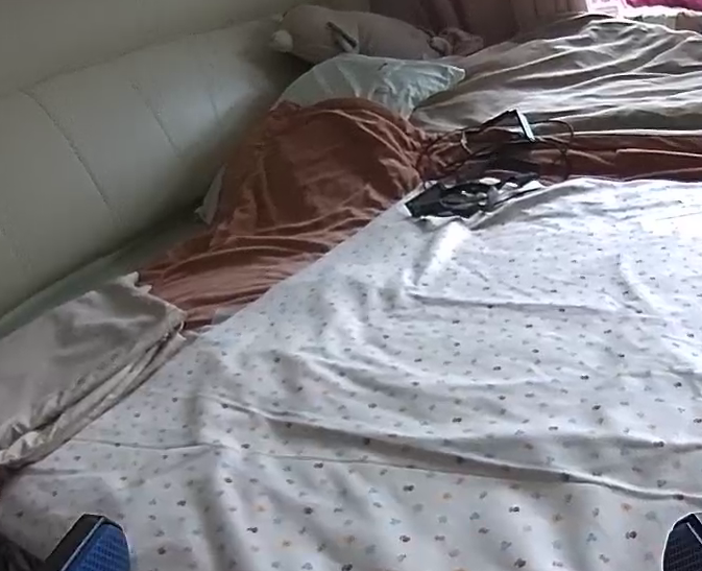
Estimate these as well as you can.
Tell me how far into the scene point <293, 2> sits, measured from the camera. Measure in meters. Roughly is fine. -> 1.7
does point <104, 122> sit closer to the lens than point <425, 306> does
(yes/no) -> no
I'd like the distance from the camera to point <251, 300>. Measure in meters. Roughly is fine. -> 0.9
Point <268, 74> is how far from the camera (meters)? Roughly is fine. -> 1.6
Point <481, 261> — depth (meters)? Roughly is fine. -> 0.8
